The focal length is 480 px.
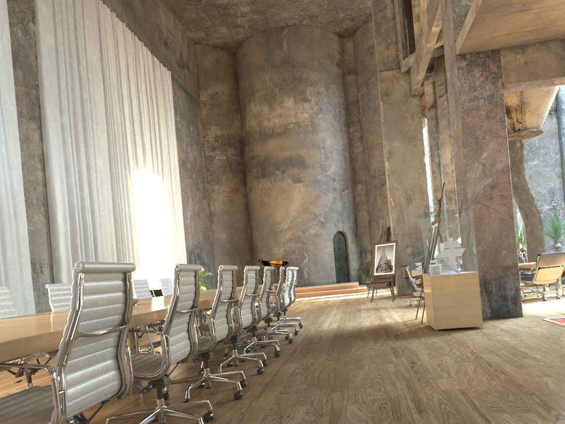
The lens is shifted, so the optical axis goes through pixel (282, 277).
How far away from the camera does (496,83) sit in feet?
22.8

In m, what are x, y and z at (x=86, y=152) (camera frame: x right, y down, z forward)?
(-4.68, -3.00, 11.61)

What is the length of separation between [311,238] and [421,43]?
408 inches

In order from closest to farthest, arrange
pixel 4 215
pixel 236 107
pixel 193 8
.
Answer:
pixel 4 215, pixel 193 8, pixel 236 107

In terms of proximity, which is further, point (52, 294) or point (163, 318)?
point (52, 294)

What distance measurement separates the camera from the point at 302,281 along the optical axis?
20934 mm

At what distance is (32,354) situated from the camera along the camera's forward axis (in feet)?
13.1

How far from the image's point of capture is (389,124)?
14.0 meters

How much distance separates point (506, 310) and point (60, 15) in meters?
11.1

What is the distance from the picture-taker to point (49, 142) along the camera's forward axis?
10.2m

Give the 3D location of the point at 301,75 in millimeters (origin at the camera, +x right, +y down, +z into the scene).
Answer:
(820, -8679, 20878)

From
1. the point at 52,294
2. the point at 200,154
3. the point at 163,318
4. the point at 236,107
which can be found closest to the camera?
the point at 163,318

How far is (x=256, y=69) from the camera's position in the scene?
21.4m

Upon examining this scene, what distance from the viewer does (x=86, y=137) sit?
11.6 m

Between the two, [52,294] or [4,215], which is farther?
[4,215]

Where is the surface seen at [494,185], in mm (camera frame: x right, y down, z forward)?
(3046, -1321, 6981)

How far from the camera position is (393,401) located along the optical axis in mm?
3233

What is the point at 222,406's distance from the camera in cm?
350

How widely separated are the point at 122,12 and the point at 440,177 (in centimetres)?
1081

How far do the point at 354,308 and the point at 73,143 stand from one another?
7409 mm

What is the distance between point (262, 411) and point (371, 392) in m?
0.82

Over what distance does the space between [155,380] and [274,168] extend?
19.2 metres

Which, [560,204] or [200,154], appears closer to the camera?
[560,204]
